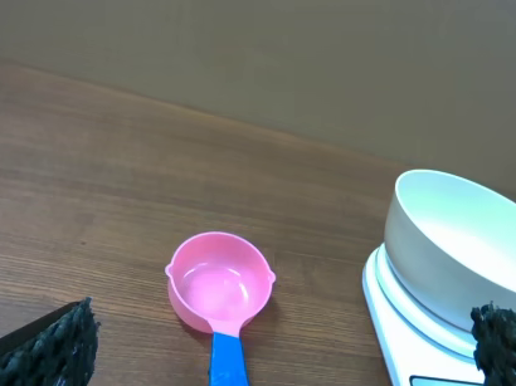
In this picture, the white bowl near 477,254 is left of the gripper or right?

Right for the white bowl near 477,254.

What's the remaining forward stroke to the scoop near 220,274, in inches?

7.4 inches from the fingertips.

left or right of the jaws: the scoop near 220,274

Left, that's it.

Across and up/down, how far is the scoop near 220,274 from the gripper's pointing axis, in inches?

Move the gripper 2.3 inches to the left and 5.4 inches down.

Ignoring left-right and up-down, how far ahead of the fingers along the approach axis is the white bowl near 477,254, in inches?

That'd be 10.3 inches.

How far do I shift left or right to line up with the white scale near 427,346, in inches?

3.9 inches to the right or so.

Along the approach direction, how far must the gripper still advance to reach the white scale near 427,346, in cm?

Approx. 15.1 centimeters.

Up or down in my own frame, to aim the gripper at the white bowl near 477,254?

You'd move down.

